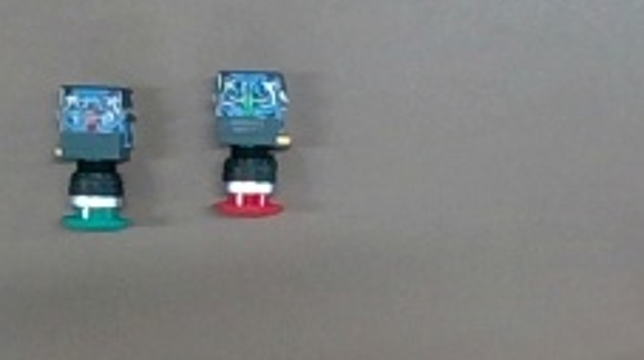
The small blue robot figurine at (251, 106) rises 3 cm from the table.
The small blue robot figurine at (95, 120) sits 60 cm from the camera.
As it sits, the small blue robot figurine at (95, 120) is 3 cm tall.
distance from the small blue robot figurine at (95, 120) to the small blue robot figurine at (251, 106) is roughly 8 cm
